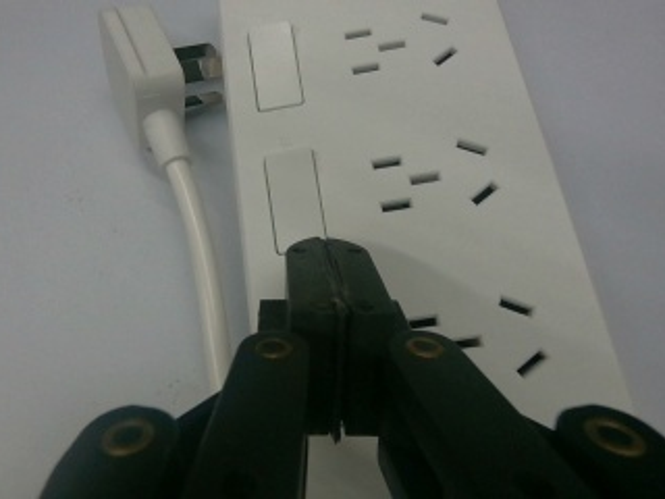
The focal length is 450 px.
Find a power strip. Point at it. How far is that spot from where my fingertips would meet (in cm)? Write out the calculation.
Where the fingertips would meet: pixel (319, 275), depth ≈ 11.2 cm
Power strip: pixel (389, 152), depth ≈ 12.5 cm
Ahead = object depth - fingertip depth = 12.5 - 11.2 = 1.3 cm
Right of the fingertips ≈ 2.0 cm
Down from the fingertips ≈ -3.3 cm
Distance = √(ahead² + right² + down²) = √(1.3² + 2.0² + (-3.3)²) = 4.1 cm
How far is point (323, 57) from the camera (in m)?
0.14
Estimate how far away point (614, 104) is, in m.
0.14
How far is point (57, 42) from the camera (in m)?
0.18
